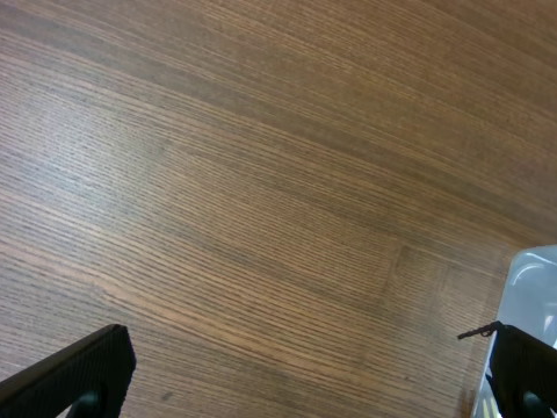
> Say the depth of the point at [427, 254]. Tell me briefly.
In this image, the depth of the point at [427, 254] is roughly 249 mm.
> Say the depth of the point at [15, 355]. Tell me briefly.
In this image, the depth of the point at [15, 355] is roughly 213 mm.
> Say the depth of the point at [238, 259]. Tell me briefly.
In this image, the depth of the point at [238, 259] is roughly 234 mm.
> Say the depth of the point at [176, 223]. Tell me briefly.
In this image, the depth of the point at [176, 223] is roughly 234 mm.
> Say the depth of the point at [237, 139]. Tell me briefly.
In this image, the depth of the point at [237, 139] is roughly 247 mm.
